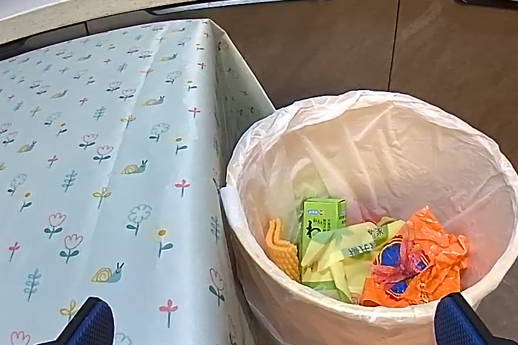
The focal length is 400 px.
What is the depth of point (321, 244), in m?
0.372
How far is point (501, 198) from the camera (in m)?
0.311
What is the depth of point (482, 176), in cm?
34.4
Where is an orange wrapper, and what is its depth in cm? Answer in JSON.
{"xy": [428, 257], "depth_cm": 38.5}
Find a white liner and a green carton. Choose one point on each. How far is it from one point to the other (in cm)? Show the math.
White liner: pixel (498, 170), depth ≈ 31.6 cm
Green carton: pixel (323, 219), depth ≈ 43.1 cm
Gap in the image plane ≈ 15.5 cm
Depth gap = 43.1 − 31.6 = 11.5 cm
Total distance = √(gap in the image plane² + depth gap²) = √(15.5² + 11.5²) = 19.3 cm
